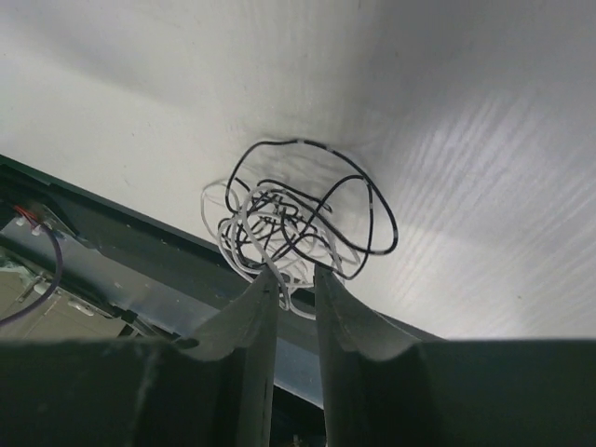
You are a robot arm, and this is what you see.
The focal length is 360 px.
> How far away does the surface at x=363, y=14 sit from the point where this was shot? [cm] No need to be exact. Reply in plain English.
The distance between the lens and the surface at x=363, y=14 is 10 centimetres.
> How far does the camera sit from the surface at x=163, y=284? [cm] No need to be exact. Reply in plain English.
Along the camera's viewing axis, the surface at x=163, y=284 is 44 centimetres out.
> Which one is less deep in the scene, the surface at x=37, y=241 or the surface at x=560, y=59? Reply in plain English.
Measured from the camera, the closer of the surface at x=37, y=241 and the surface at x=560, y=59 is the surface at x=560, y=59.
